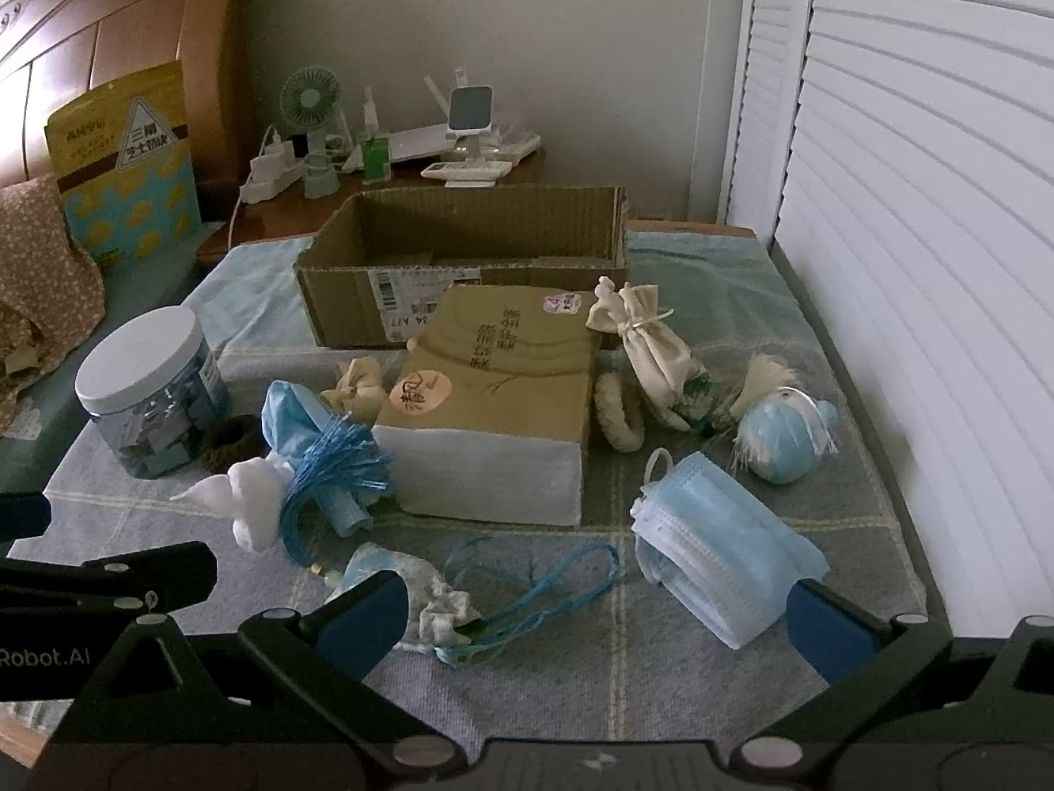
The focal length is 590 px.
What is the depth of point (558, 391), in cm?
26.8
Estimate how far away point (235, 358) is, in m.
0.385
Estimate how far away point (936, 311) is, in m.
0.281
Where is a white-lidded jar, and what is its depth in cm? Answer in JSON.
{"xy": [151, 389], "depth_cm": 26.7}
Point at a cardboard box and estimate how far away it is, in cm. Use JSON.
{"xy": [481, 427], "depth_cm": 24.9}
